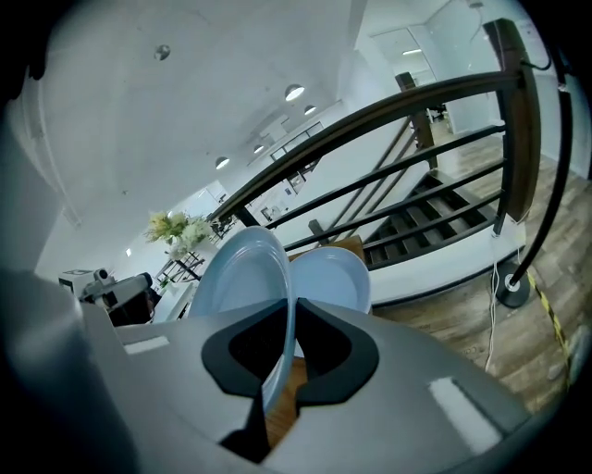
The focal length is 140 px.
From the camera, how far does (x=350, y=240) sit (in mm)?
397

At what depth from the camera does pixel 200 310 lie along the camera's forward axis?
0.170m

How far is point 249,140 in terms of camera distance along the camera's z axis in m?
5.705

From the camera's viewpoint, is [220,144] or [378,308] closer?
[378,308]

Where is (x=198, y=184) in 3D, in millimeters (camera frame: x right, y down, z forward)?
(-3608, -1651, 4313)

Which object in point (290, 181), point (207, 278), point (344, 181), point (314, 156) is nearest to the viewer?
point (207, 278)

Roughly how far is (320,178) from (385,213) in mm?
1601

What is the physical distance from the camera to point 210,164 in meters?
4.605

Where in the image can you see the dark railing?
(417, 101)

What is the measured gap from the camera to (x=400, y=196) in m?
1.718

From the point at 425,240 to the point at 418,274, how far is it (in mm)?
879

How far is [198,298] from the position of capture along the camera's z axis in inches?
7.05

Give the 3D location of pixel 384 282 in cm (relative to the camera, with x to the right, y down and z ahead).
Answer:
(56.0, 34.1, 78.9)

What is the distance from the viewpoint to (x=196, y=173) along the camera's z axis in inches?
163.15

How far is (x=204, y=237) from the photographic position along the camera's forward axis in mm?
448

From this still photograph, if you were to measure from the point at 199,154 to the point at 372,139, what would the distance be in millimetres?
5376

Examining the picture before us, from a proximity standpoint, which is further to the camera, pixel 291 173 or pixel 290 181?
pixel 290 181

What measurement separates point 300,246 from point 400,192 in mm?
1837
